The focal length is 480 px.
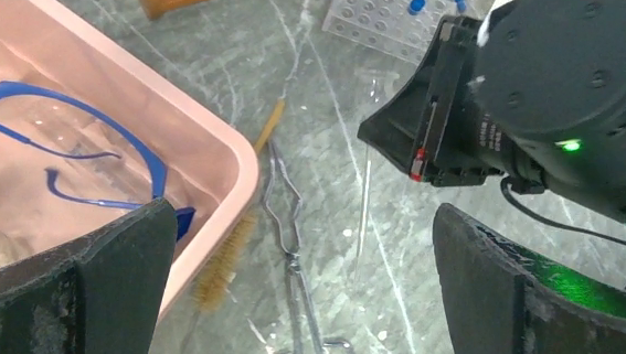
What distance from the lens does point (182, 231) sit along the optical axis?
1.301ft

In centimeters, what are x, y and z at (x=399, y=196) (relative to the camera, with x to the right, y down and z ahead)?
(8.5, 1.9, 46.9)

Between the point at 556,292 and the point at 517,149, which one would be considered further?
the point at 517,149

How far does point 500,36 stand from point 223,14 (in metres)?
0.373

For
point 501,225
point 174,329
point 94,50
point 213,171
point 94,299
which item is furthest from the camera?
point 501,225

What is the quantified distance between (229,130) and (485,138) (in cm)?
15.0

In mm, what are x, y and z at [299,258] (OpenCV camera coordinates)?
(-11, 72, 430)

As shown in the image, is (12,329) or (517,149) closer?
(12,329)

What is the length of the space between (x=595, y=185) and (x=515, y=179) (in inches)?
2.86

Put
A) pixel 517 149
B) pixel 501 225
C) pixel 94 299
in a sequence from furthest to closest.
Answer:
pixel 501 225 → pixel 517 149 → pixel 94 299

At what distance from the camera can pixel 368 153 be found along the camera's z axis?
47.7cm

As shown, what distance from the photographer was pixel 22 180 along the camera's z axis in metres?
0.395

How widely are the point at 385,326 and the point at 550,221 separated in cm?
21.4

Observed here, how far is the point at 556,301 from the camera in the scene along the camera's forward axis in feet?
0.243

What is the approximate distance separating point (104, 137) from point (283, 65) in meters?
0.186

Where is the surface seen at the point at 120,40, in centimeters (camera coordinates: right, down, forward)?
(-18.5, -13.3, 45.7)

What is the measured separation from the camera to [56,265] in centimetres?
9.1

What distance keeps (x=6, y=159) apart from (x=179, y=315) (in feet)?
0.636

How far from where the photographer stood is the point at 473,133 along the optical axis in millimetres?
264

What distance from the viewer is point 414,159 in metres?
0.286

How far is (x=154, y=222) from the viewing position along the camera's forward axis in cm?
13.0

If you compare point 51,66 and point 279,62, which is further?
point 279,62

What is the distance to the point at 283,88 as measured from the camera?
47.9 cm
